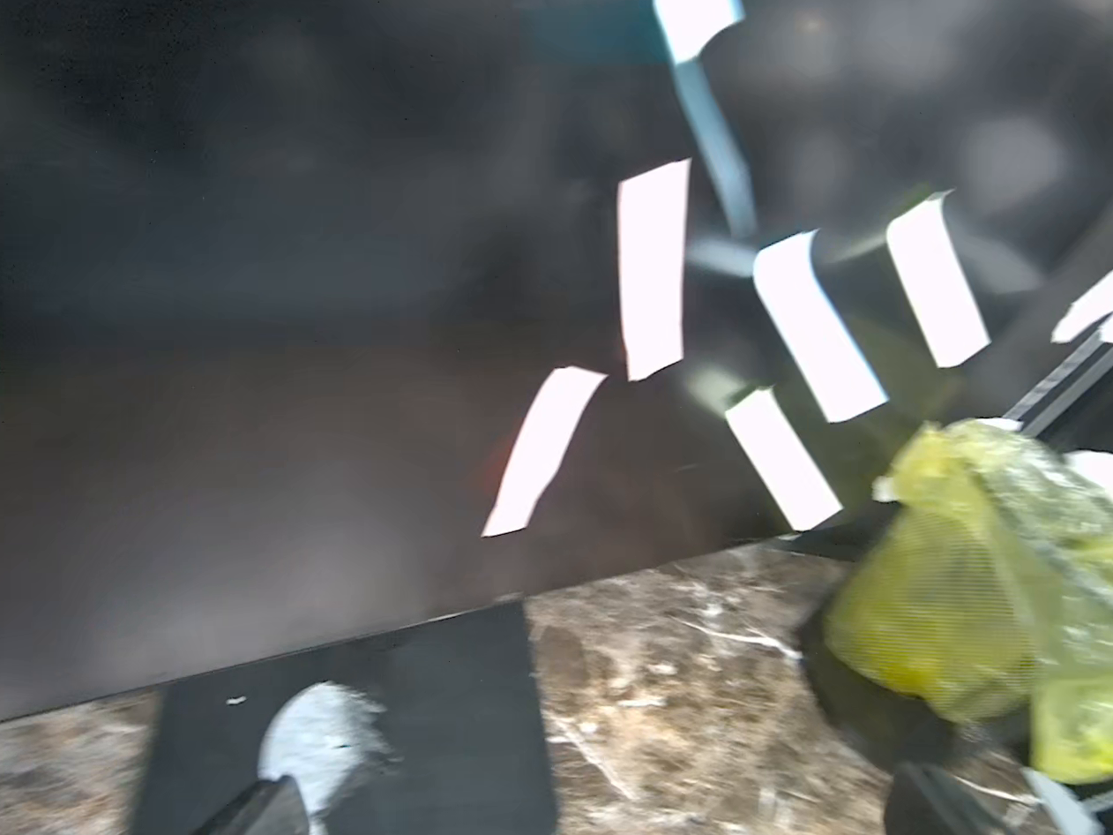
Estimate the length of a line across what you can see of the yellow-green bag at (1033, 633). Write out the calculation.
Physical size ≈ 23.1 cm
Opposite edges: (987, 719), (1107, 498)
Size in pixels = sqrt((1107 - 987)^2 + (719 - 498)^2) = 251 px
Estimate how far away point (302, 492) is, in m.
0.21
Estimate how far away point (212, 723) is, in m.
0.37
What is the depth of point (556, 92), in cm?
15.4
